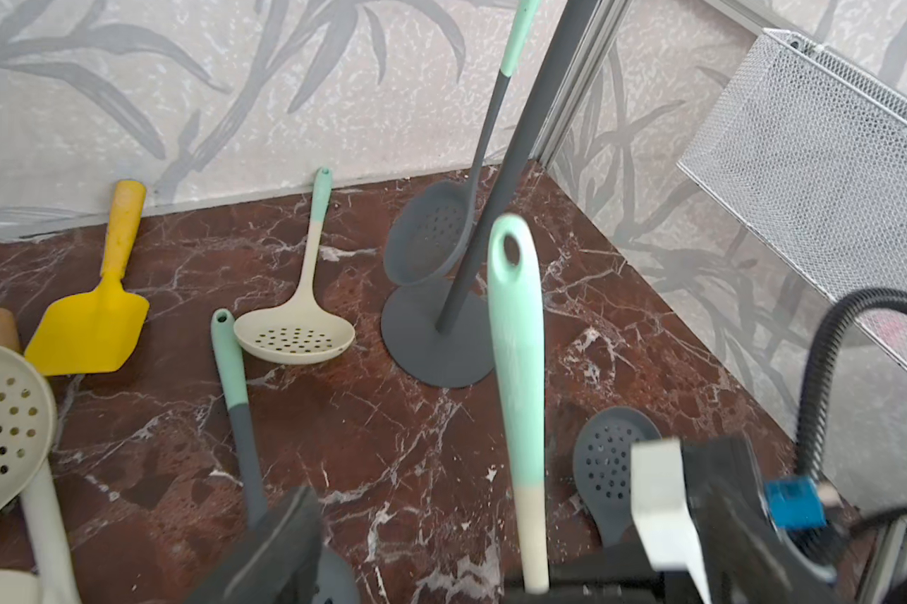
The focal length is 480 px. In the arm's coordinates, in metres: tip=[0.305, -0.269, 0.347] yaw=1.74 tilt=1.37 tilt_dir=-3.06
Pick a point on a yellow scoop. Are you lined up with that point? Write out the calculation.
Yellow scoop: pixel (85, 338)
Where the gripper would land, going straight down: below the picture
Offset right in the picture: about -0.244 m
Offset up in the picture: about 0.209 m
Picture right, in the arm's axes = (cos(yaw), sin(yaw)) = (cos(1.74), sin(1.74)) = (-0.168, 0.986)
Picture up, in the arm's axes = (-sin(yaw), cos(yaw)) = (-0.986, -0.168)
Move = offset right * picture right + offset up * picture up = -0.244 * (-0.168, 0.986) + 0.209 * (-0.986, -0.168) = (-0.165, -0.276) m
Goal = tip + move = (0.305, -0.269) + (-0.165, -0.276) = (0.140, -0.545) m
Distance to move = sqrt((-0.165)^2 + (-0.276)^2) = 0.322 m
Lined up (within 0.02 m)? 0.322 >= 0.02, so no
